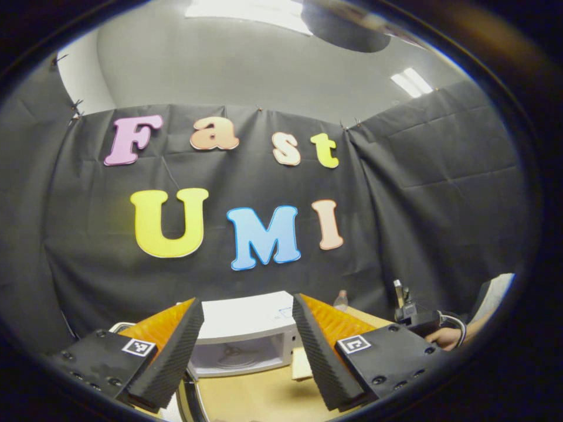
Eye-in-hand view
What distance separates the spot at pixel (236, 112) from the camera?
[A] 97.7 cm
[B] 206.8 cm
[A]
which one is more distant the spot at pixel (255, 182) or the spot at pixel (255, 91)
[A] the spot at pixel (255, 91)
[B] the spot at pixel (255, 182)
[A]
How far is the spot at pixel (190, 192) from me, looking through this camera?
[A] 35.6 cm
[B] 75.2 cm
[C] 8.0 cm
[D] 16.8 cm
[B]
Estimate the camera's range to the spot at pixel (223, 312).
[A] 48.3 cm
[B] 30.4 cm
[A]
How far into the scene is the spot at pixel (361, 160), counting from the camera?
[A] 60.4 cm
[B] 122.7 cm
[B]
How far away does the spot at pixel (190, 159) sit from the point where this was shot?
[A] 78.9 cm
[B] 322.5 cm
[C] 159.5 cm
[A]
